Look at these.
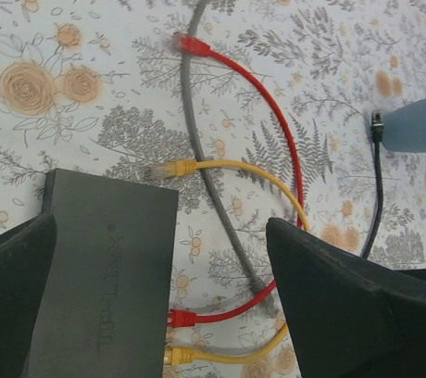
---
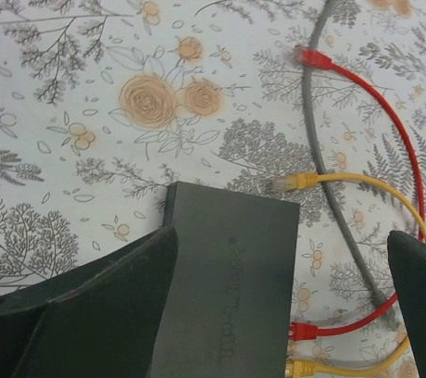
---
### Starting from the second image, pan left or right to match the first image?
right

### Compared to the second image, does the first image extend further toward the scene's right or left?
right

